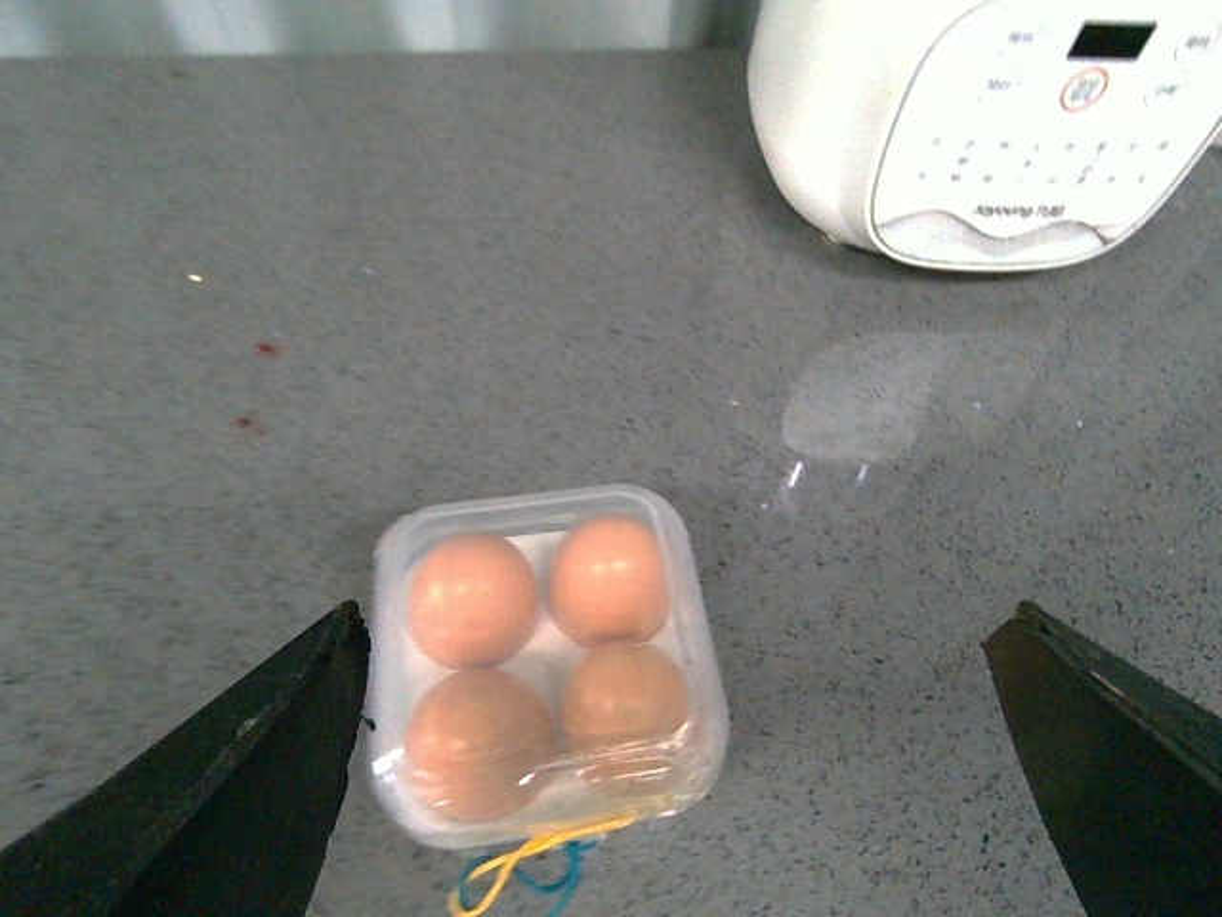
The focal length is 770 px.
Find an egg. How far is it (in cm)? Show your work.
Position in the image: (472, 600)
Opposite edges: (473, 533), (473, 665)
Size in the image = 665 - 533 = 132 px
Actual size ≈ 3.9 cm
Depth = focal length × actual size / size in the image = 770 × 3.9 / 132 = 22.8 cm
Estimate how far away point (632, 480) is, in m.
0.324
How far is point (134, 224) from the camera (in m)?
0.411
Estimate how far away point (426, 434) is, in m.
0.333
